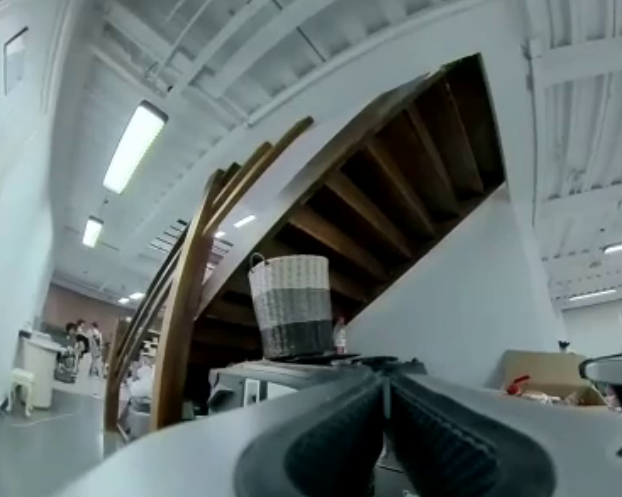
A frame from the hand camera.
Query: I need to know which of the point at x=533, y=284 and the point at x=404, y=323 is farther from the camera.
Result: The point at x=404, y=323, I'd say.
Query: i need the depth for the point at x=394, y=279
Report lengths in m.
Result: It's 2.13 metres away.
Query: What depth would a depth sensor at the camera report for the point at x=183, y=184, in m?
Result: 2.39 metres or so.
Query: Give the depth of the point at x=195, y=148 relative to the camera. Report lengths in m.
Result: Looks like 2.11 metres.
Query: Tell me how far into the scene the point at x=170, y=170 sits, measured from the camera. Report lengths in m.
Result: Around 2.37 metres.
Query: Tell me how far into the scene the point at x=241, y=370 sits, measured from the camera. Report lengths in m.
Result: That's 1.00 metres.
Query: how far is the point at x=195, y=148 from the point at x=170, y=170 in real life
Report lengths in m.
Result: Looks like 0.46 metres.
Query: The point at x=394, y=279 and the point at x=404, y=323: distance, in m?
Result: roughly 0.40 metres
